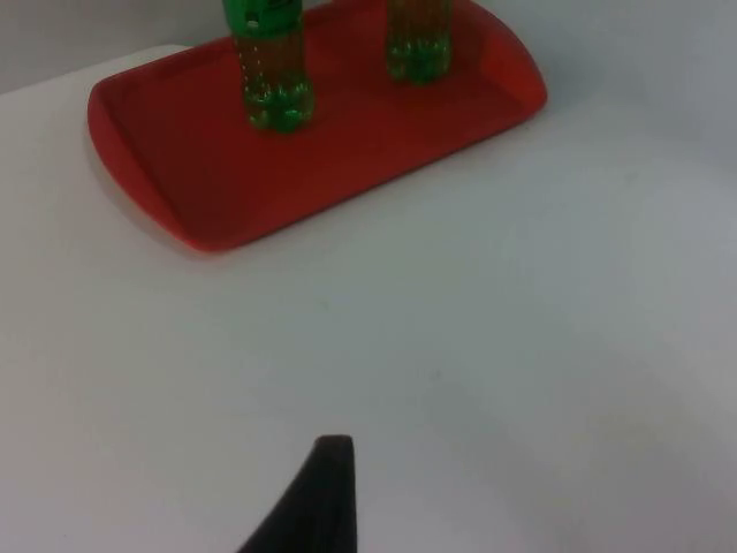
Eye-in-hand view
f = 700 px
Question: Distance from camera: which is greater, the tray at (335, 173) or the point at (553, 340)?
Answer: the tray at (335, 173)

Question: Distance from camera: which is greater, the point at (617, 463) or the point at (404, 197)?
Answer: the point at (404, 197)

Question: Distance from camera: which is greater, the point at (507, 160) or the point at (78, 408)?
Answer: the point at (507, 160)

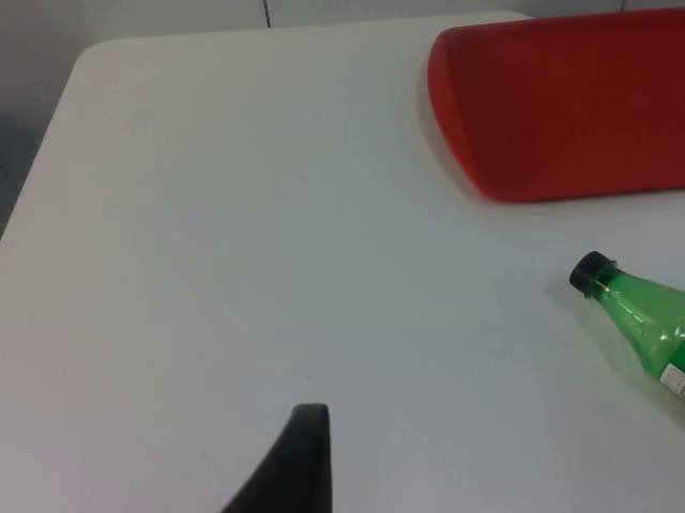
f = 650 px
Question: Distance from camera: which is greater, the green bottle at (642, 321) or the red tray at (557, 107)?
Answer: the red tray

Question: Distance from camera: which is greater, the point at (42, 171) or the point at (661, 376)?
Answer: the point at (42, 171)

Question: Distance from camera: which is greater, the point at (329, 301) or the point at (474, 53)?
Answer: the point at (474, 53)

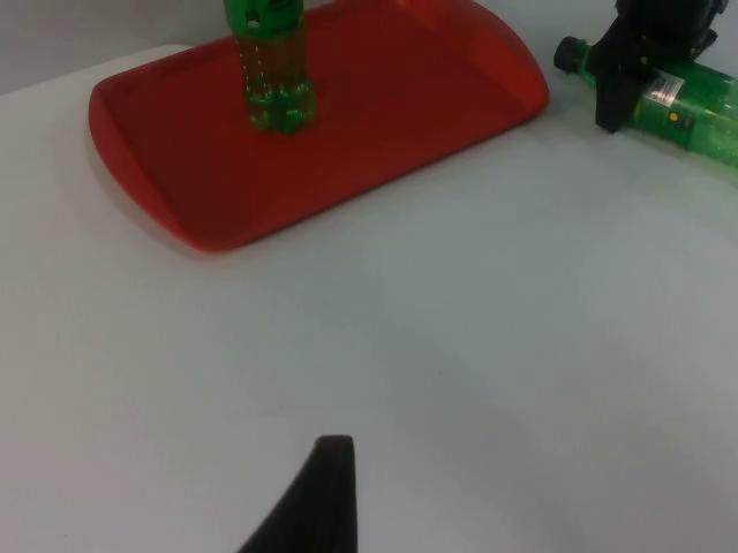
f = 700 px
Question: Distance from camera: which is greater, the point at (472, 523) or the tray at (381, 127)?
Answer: the tray at (381, 127)

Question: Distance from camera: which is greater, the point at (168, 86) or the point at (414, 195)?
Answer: the point at (168, 86)

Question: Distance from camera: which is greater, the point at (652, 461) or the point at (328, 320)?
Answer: the point at (328, 320)

